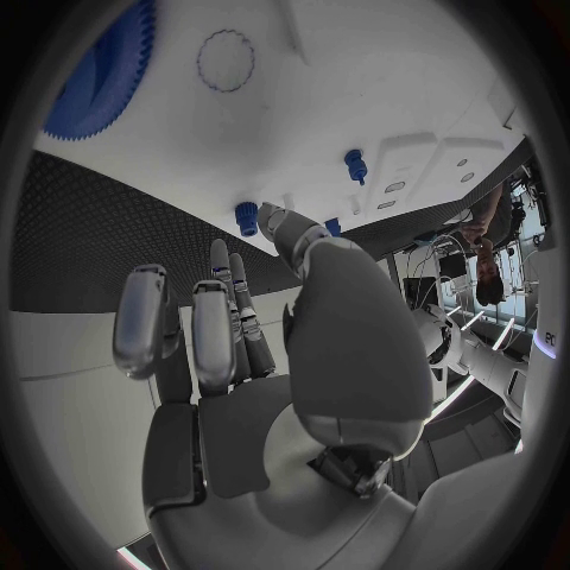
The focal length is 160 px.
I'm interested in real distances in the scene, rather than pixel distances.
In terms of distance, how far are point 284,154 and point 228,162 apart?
0.128ft

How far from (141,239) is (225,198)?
11.4cm

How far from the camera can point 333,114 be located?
7.3cm

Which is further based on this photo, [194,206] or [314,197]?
[314,197]

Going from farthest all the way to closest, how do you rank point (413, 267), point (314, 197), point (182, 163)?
point (413, 267)
point (314, 197)
point (182, 163)

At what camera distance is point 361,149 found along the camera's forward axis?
3.93 inches

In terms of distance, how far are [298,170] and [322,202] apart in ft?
0.206

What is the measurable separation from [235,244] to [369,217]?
0.217 meters

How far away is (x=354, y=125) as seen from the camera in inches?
3.14

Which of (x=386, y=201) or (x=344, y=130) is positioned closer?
(x=344, y=130)

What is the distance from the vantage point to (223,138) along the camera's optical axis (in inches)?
3.02

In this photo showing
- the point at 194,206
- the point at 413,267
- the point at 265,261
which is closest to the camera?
the point at 194,206

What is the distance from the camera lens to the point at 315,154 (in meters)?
0.103

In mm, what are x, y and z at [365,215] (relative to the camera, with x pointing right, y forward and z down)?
(129, 216, -84)

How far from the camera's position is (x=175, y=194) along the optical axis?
105 mm

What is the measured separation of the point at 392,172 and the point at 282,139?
0.116 metres

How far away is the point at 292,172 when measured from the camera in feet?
0.390

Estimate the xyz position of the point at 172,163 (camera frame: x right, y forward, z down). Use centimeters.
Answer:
(-6.9, 7.9, -6.3)

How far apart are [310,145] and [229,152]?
0.055m

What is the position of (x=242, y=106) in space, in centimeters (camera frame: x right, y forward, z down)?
(-1.9, 6.2, -7.3)

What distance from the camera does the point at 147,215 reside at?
116 mm

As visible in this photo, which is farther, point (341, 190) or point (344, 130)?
point (341, 190)

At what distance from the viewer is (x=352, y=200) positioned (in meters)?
0.174
